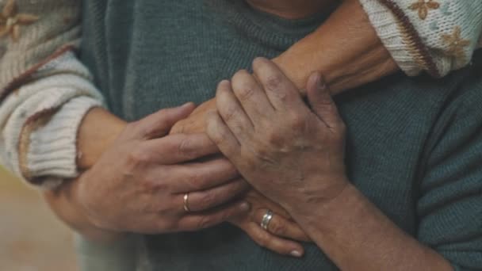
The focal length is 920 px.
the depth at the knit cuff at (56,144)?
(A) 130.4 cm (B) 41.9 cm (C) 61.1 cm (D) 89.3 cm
(D) 89.3 cm
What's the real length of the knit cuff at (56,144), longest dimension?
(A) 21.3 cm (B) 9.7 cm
(B) 9.7 cm
